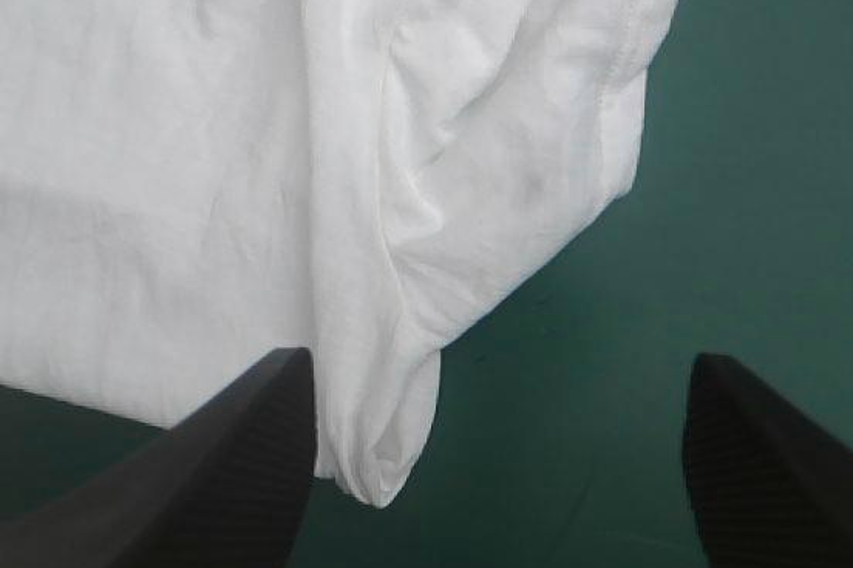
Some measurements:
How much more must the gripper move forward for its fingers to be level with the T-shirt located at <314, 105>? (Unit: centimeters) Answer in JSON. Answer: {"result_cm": 16}
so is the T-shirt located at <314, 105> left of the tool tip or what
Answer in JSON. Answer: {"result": true}
